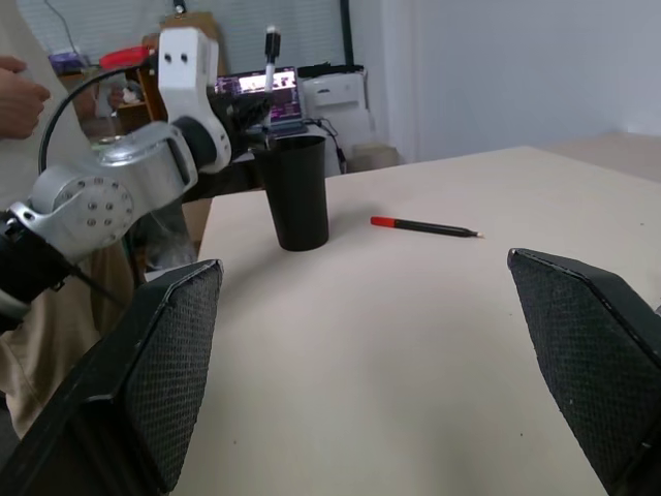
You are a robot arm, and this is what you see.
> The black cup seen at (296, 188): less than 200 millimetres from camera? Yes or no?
No
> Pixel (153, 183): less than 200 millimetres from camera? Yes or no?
No
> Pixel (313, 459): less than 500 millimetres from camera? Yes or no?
Yes
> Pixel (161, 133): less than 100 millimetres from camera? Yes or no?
No
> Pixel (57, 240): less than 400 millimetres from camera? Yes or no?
Yes
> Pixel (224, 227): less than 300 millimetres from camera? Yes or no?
No
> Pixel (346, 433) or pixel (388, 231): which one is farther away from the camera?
Pixel (388, 231)
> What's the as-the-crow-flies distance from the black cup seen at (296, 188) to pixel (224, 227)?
173 millimetres
